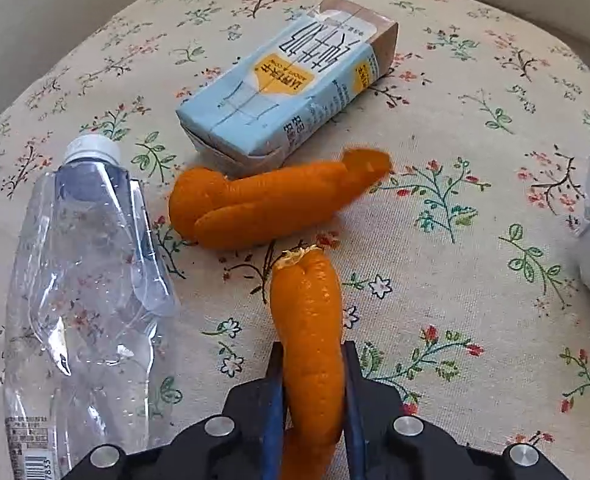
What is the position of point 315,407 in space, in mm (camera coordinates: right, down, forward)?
(5, 41, 86)

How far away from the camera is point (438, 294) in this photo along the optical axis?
13.8 centimetres

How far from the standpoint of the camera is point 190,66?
22.7cm

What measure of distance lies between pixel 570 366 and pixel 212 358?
0.471 feet

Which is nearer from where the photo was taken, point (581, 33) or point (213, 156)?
point (213, 156)

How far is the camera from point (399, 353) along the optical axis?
0.423 feet

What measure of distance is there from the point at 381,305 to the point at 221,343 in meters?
0.063

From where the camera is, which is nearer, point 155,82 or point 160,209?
point 160,209

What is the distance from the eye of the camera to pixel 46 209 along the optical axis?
0.132 meters

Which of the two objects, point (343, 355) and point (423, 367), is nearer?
point (343, 355)

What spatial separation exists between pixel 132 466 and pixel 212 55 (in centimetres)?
23.9

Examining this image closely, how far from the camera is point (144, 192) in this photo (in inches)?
7.24

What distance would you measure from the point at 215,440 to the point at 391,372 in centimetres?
7.7

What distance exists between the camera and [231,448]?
70 mm

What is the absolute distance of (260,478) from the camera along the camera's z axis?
0.202 ft

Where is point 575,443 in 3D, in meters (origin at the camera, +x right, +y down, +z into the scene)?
(0.107, 0.077, 0.099)

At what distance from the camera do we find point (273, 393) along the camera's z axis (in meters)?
0.088
